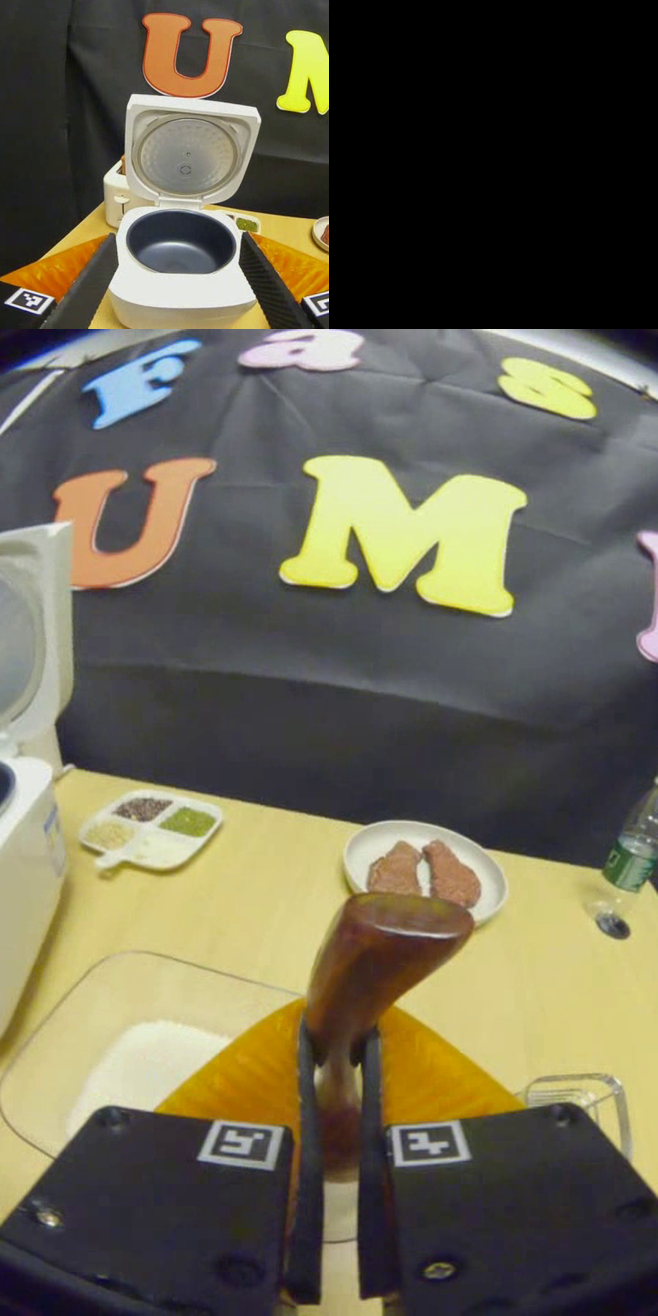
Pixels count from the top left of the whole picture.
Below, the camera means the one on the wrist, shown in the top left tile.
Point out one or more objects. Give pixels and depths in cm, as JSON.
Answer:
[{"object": "open rice cooker", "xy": [180, 269], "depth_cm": 49.1}]

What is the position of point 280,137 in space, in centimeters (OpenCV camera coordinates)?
(35.4, -8.6, 75.3)

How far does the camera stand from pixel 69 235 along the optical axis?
0.580 meters

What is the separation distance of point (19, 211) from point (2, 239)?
0.431 feet

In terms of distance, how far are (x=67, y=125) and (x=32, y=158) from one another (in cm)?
17.8

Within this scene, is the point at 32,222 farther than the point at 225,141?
Yes

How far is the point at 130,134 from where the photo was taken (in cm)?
42.7

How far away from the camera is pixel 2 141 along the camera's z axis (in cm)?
65.1

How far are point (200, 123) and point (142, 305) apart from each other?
31.6 cm

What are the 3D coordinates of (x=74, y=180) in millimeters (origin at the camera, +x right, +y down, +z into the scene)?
(-337, 76, 946)

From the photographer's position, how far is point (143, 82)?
781mm

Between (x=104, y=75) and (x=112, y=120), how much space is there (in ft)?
0.543

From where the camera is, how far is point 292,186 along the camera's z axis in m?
0.793

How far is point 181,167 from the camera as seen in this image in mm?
483

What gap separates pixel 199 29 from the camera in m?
0.684

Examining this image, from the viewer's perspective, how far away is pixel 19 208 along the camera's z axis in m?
0.759

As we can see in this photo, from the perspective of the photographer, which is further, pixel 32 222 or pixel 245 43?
pixel 32 222

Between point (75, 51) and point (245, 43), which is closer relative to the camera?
point (245, 43)
